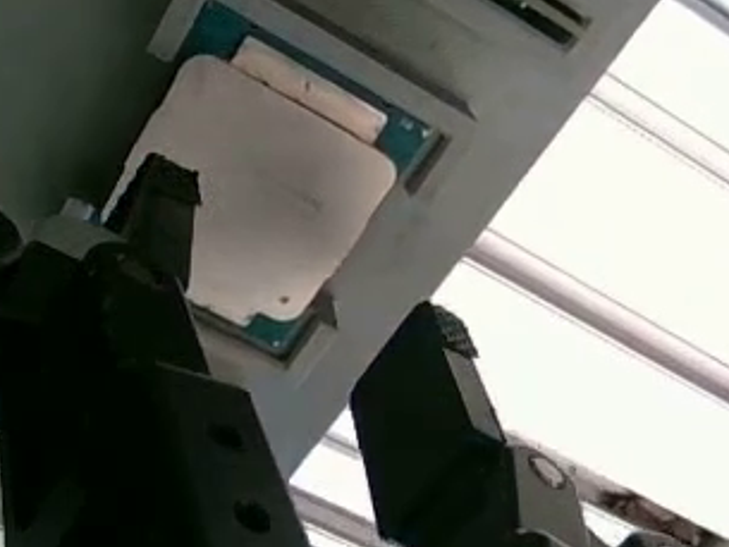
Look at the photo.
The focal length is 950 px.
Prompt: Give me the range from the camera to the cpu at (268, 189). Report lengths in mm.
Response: Somewhere near 169 mm.

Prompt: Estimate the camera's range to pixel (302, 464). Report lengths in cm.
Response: 22.5 cm, roughly.

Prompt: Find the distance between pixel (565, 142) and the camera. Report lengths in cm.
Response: Around 19.3 cm.

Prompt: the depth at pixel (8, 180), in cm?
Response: 17.7 cm.

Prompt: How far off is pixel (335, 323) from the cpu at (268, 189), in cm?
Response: About 3.3 cm apart.

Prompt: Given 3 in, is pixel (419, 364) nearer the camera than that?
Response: No

